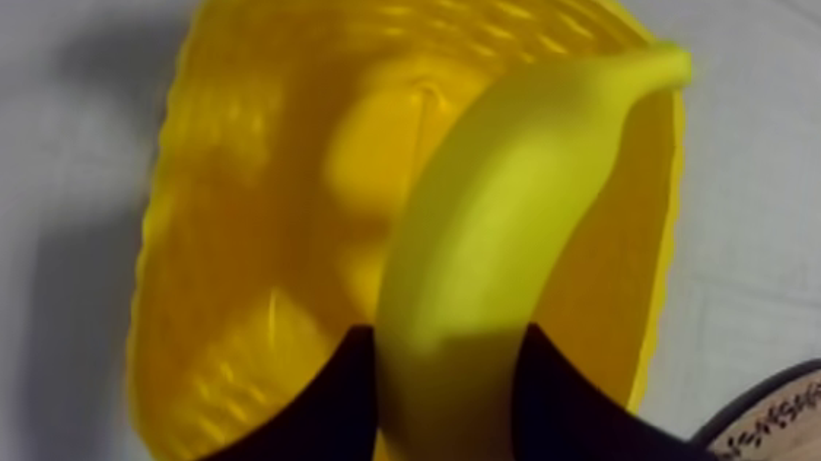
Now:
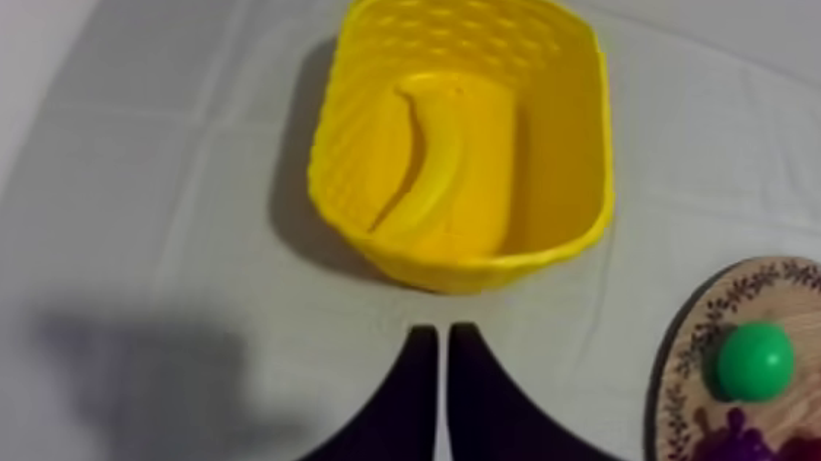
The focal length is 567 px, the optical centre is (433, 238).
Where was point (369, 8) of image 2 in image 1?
[237, 3]
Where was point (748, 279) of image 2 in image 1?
[788, 403]
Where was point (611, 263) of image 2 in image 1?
hidden
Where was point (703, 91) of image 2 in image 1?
[800, 100]
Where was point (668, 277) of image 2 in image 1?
[689, 398]
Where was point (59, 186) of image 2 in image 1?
out of view
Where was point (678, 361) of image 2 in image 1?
out of view
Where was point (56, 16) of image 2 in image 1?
out of view
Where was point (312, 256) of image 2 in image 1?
hidden
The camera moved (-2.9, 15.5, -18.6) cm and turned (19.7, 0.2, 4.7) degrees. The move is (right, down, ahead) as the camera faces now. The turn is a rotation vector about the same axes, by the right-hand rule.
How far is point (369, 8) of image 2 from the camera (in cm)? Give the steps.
Match in image 1: (237, 3)
Lens distortion: too large to triangulate
Estimated depth ≈ 38.6 cm
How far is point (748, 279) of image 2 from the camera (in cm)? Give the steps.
Match in image 1: (788, 403)
Lens distortion: too large to triangulate
Estimated depth ≈ 45.0 cm
